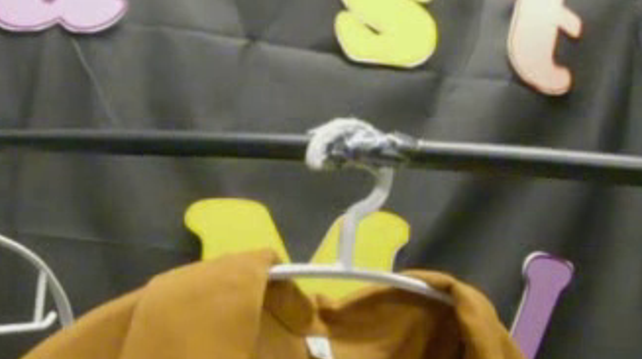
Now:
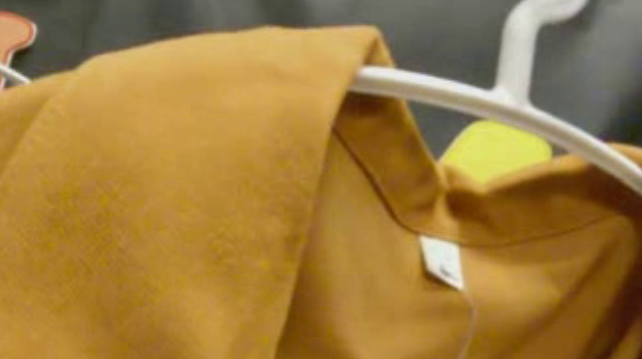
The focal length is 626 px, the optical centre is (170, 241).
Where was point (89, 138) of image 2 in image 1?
[155, 327]
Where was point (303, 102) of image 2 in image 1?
[248, 298]
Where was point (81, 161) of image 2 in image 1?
[155, 338]
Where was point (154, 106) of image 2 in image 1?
[181, 309]
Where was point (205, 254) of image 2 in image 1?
out of view
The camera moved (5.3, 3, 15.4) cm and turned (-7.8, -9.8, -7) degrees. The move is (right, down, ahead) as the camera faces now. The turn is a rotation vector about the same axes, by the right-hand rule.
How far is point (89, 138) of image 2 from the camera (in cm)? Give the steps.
Match in image 1: (155, 327)
Lens distortion: too large to triangulate
Estimated depth: about 11.9 cm
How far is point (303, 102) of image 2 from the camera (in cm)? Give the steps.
Match in image 1: (248, 298)
Lens distortion: too large to triangulate
Estimated depth: about 12.1 cm
